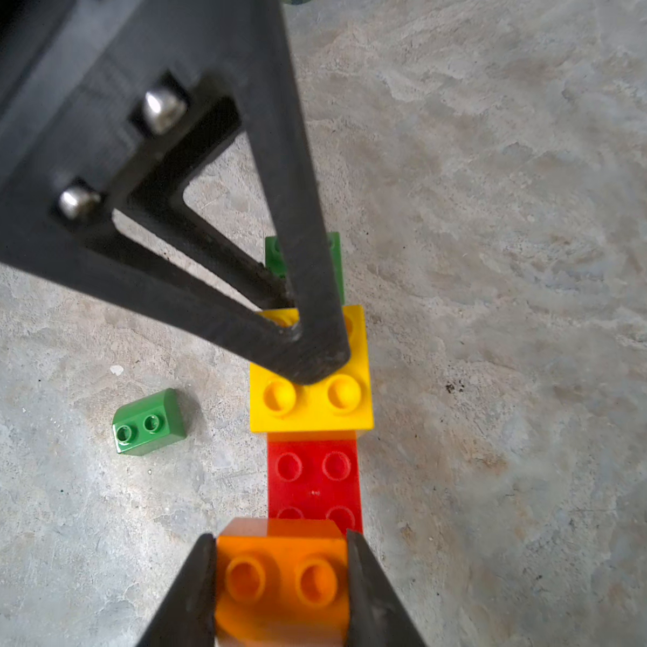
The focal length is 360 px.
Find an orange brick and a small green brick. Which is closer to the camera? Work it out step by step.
Orange brick: pixel (283, 596), depth ≈ 7.8 cm
Small green brick: pixel (146, 421), depth ≈ 20.6 cm
Compare the depths: 7.8 < 20.6
Answer: orange brick
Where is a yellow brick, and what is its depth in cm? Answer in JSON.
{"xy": [330, 405], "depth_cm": 9.6}
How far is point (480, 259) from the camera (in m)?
0.252
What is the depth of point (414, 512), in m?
0.208
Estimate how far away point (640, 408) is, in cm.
21.5
